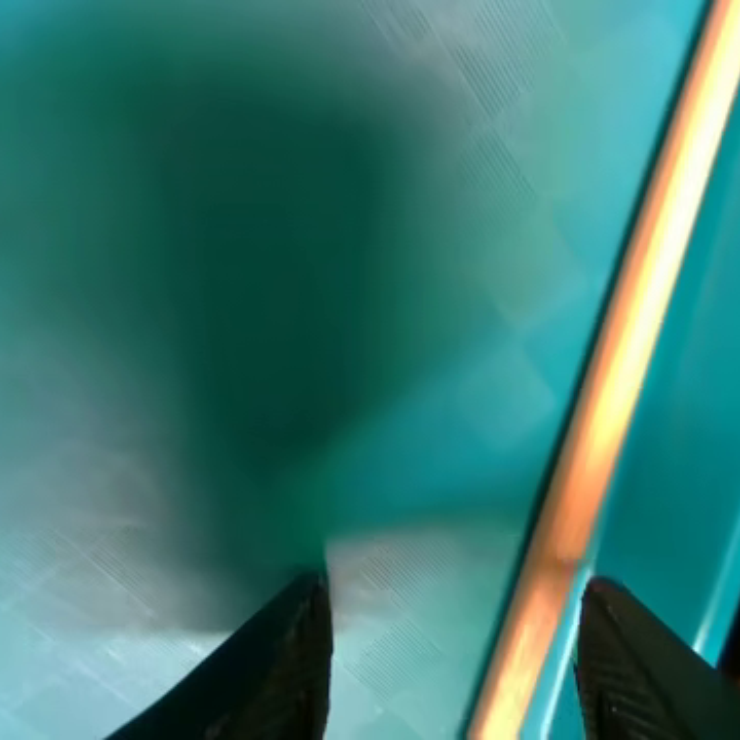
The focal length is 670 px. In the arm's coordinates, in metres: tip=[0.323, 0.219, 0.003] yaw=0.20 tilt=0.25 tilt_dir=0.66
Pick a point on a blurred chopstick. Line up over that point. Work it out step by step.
Blurred chopstick: at (625, 391)
Going straight down, the gripper lands at: (441, 584)
Offset right in the picture ≈ 0.026 m
Offset up in the picture ≈ 0.031 m
Picture right, in the arm's axes = (cos(yaw), sin(yaw)) = (cos(0.20), sin(0.20)) = (0.980, 0.199)
Picture up, in the arm's axes = (-sin(yaw), cos(yaw)) = (-0.199, 0.980)
Move = offset right × picture right + offset up × picture up = 0.026 × (0.980, 0.199) + 0.031 × (-0.199, 0.980) = (0.019, 0.036) m
Target = tip + move = (0.323, 0.219) + (0.019, 0.036) = (0.342, 0.255) m
Distance to move = √(0.019² + 0.036²) = 0.041 m
Lined up before the move (within 0.02 m)? 0.041 ≥ 0.02, so no
